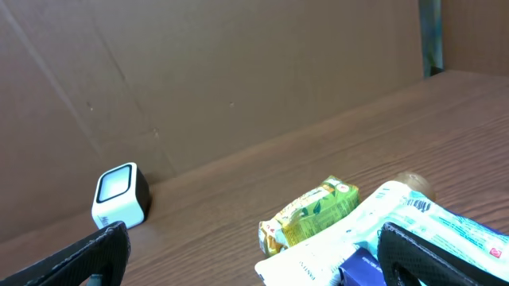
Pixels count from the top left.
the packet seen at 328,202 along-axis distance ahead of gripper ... 18cm
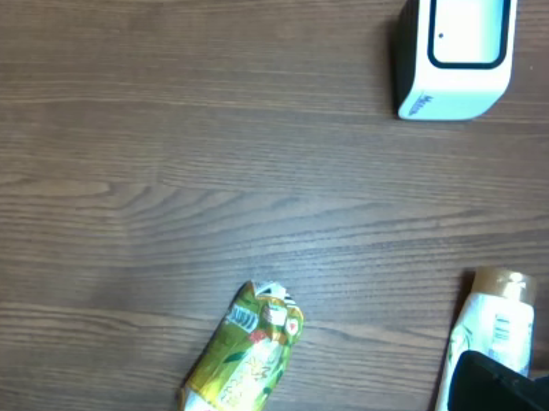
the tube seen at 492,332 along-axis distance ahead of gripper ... 23cm
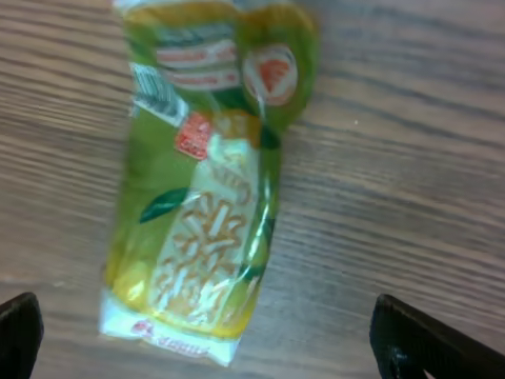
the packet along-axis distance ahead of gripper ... 5cm
